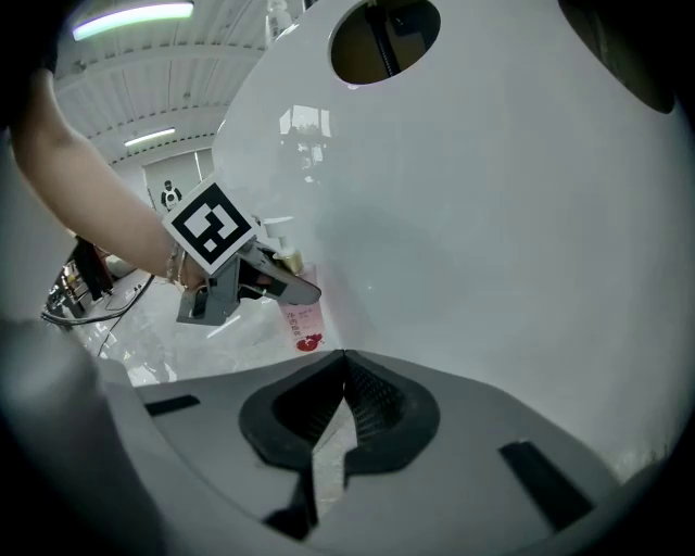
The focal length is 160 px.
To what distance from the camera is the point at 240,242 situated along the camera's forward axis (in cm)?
13.6
